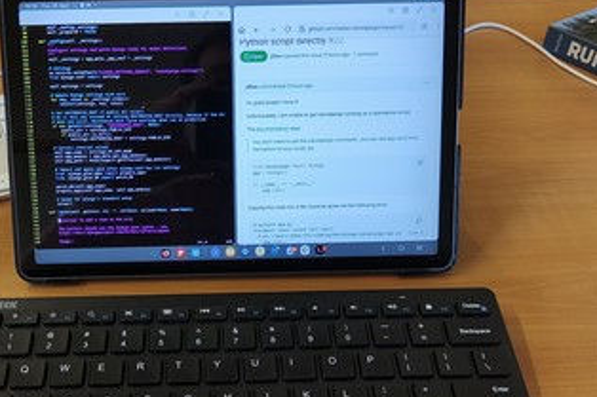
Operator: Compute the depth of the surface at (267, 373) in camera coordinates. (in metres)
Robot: ~0.653 m
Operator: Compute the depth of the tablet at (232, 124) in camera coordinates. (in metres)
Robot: ~0.709 m
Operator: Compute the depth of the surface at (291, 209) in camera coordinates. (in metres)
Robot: ~0.717 m
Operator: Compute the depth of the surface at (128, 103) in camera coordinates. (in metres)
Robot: ~0.708 m
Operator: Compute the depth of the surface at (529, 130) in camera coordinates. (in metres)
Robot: ~0.843 m
